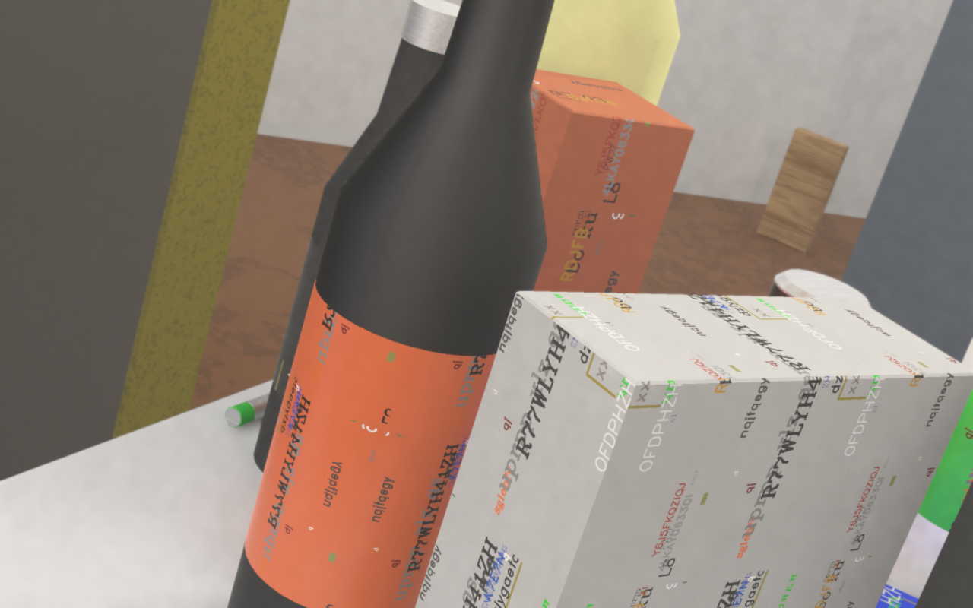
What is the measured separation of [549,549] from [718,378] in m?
0.069

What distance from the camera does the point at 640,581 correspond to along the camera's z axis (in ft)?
1.500

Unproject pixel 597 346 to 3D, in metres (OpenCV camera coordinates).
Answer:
(0.031, 0.012, 0.432)

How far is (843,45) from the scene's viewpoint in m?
4.237

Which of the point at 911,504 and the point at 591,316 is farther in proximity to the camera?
the point at 911,504

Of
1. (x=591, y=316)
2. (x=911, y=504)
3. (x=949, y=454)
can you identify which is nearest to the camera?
(x=591, y=316)

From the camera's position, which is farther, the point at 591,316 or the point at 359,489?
the point at 359,489

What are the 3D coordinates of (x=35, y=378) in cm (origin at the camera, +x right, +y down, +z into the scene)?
(-32.8, 5.4, 111.6)

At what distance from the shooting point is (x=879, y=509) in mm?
515

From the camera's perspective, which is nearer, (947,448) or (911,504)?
(911,504)

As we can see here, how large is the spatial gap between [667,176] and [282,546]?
0.256 metres

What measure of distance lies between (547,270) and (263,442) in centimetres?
15.9

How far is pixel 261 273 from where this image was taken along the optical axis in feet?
9.116

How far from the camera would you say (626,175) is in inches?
26.96

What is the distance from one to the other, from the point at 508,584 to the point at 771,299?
140mm

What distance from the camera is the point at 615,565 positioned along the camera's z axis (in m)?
0.447

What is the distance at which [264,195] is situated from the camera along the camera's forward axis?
317.8 cm

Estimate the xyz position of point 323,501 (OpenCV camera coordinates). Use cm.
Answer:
(-5.8, 7.0, 54.3)

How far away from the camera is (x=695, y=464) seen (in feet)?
1.464

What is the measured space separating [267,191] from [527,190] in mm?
2737

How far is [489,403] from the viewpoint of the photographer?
0.466 m

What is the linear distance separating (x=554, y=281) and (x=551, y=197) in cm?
4.3

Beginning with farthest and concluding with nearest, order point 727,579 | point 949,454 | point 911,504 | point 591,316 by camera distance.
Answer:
1. point 949,454
2. point 911,504
3. point 727,579
4. point 591,316
